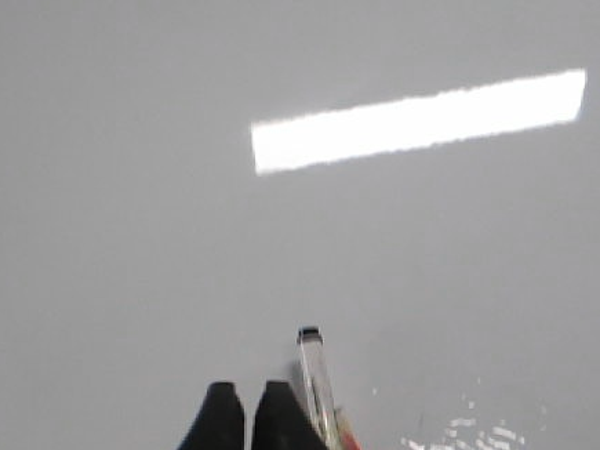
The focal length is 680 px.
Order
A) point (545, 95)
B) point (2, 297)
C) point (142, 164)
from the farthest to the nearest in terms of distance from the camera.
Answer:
point (545, 95) > point (142, 164) > point (2, 297)

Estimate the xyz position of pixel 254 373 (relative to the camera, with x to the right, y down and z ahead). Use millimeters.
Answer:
(-29, 96, 436)

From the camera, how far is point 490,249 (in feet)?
1.588

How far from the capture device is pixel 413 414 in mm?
431

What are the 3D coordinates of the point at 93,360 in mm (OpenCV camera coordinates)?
(-134, 88, 432)

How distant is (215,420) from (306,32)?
1.599ft

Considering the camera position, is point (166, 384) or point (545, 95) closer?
point (166, 384)

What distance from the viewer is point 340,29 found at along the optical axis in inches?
21.70

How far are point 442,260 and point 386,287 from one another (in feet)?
0.146

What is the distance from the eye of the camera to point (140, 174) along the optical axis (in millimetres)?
492

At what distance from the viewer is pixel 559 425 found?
43.5cm

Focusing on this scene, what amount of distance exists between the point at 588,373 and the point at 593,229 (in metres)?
0.102

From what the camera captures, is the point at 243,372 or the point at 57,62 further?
the point at 57,62

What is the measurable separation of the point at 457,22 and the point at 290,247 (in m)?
0.235

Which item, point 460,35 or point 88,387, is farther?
point 460,35

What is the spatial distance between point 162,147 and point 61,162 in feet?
0.245

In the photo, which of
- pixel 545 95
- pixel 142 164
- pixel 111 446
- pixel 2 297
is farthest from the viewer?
pixel 545 95

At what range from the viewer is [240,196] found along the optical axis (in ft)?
1.607

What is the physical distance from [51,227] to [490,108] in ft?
1.105

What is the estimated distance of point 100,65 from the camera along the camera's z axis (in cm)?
52.6

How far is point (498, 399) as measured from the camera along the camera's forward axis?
0.439m

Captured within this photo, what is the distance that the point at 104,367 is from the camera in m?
0.430

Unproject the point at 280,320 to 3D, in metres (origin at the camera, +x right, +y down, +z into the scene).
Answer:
(-0.013, 0.064, 0.452)
